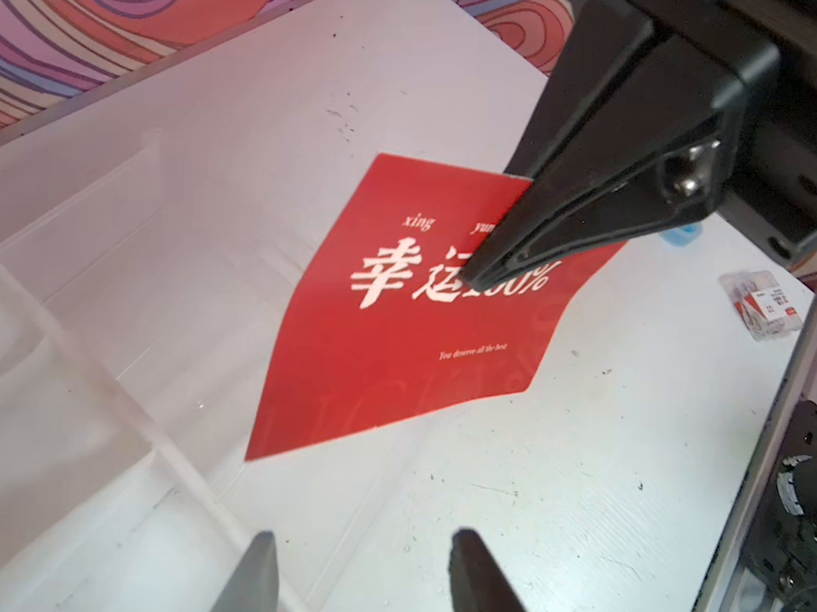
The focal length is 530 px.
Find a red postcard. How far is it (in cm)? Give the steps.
Pixel: (396, 343)
Opposite edges: (345, 435), (514, 177)
Apparent size = √((514 - 345)² + (435 - 177)²) = 308 px
Actual size ≈ 9.9 cm
Distance = focal length · actual size / apparent size = 530 · 9.9 / 308 = 17.0 cm
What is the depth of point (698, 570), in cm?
44.8
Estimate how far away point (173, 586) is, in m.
0.192
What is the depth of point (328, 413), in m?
0.176
